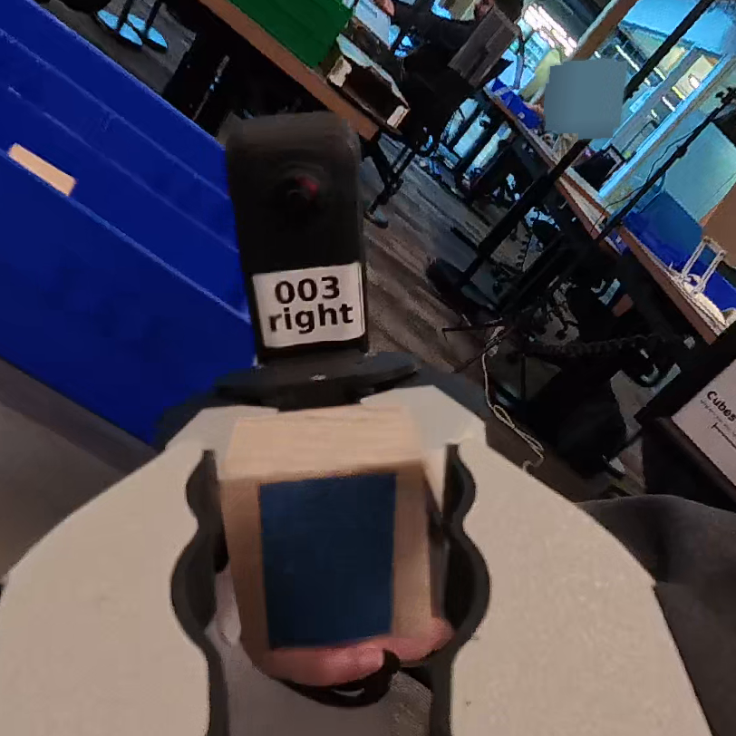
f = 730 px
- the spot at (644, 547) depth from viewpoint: 48 centimeters.
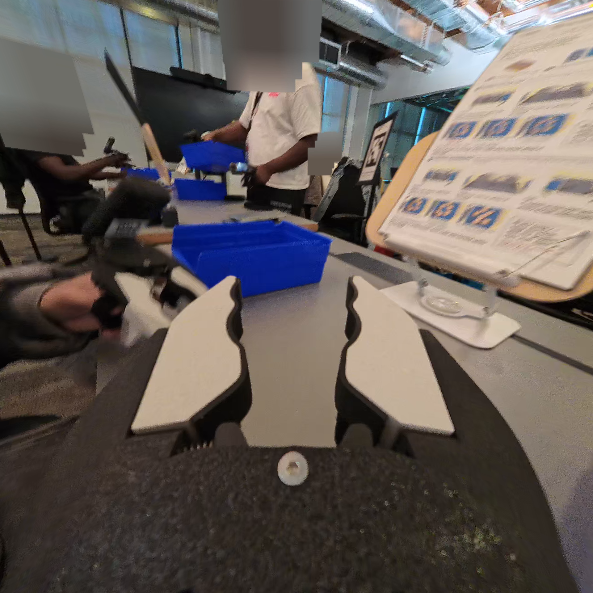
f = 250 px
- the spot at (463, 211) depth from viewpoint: 39 centimeters.
